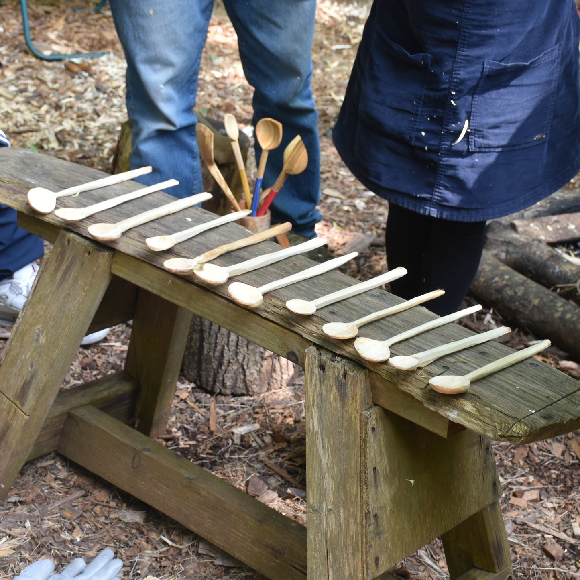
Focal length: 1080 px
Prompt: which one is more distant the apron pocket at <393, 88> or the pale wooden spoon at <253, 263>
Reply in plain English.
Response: Between the apron pocket at <393, 88> and the pale wooden spoon at <253, 263>, the more distant from the lens is the apron pocket.

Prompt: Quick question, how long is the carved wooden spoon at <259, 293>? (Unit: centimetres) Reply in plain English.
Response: The length of the carved wooden spoon at <259, 293> is about 21 cm.

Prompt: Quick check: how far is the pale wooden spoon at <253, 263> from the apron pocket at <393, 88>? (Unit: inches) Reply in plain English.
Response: A string stretched from the pale wooden spoon at <253, 263> to the apron pocket at <393, 88> would measure 20 in.

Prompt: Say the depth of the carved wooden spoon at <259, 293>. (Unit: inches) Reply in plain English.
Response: The range from the camera to the carved wooden spoon at <259, 293> is 67 in.

